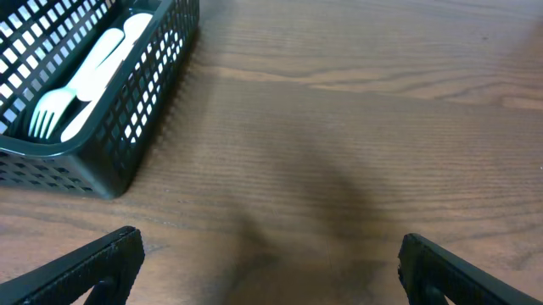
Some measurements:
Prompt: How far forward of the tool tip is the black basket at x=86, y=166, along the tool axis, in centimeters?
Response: 6.9

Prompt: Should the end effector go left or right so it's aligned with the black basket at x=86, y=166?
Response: left

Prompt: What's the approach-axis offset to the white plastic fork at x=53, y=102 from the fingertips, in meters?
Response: 0.167

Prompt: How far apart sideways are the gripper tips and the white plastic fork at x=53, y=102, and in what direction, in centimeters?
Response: 19.4 left

